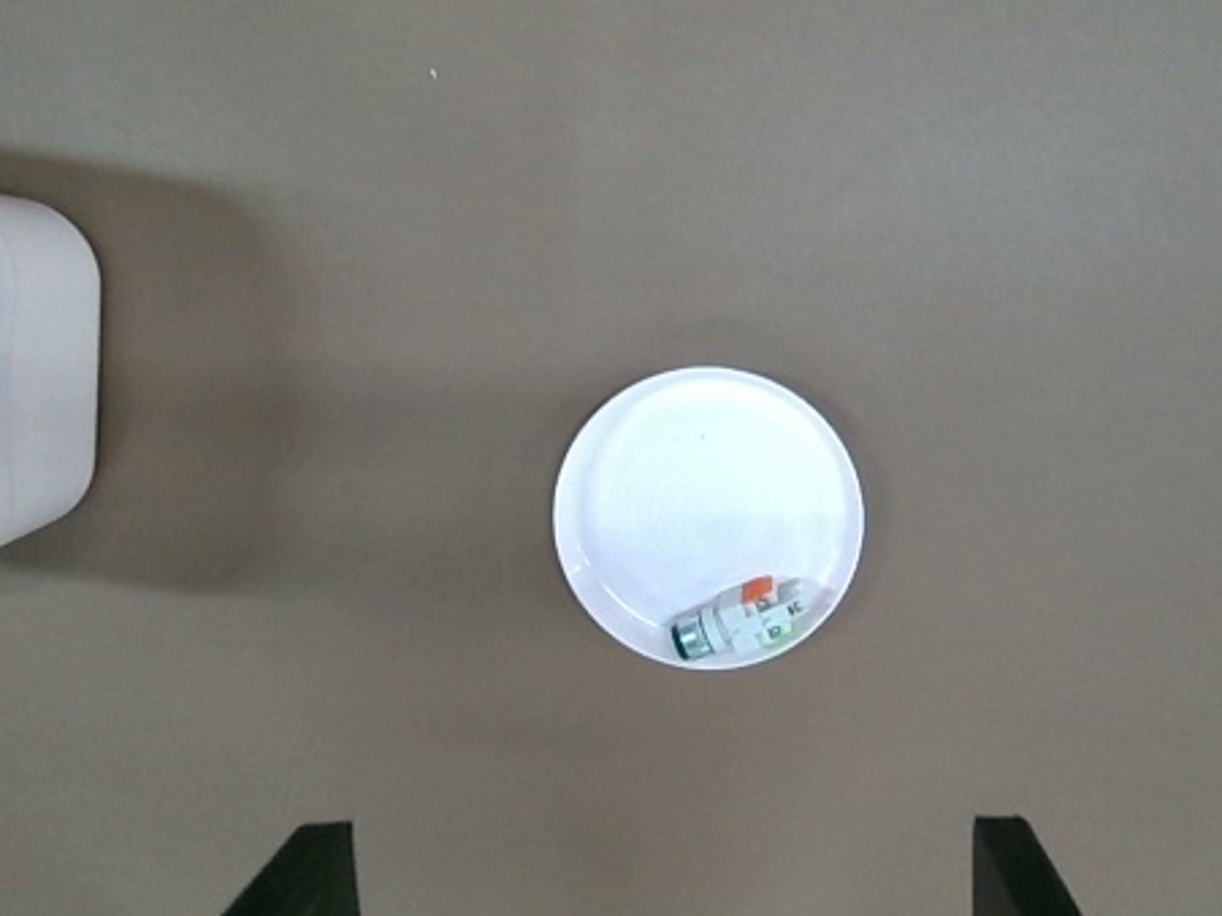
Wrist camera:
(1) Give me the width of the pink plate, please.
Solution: 18.6 cm.
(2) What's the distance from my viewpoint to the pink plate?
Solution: 63.6 cm.
